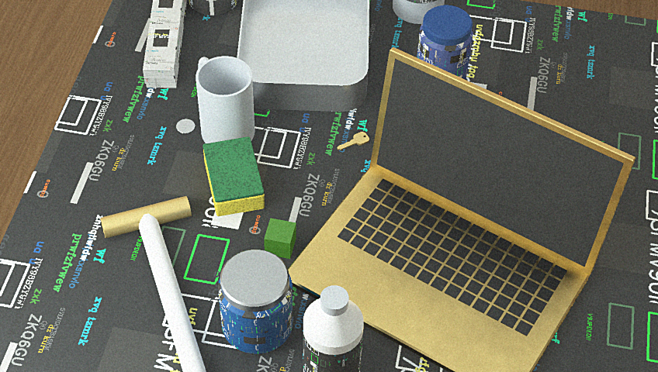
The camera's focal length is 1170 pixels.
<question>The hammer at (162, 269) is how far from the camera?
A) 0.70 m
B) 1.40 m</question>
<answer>B</answer>
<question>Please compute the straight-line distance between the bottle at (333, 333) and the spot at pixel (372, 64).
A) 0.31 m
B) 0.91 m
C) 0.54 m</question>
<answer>C</answer>
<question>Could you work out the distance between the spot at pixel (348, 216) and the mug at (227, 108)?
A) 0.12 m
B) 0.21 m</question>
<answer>B</answer>
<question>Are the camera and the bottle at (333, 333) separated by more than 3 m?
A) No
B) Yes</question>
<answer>A</answer>
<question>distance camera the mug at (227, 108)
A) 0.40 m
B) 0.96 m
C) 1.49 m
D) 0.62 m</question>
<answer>C</answer>
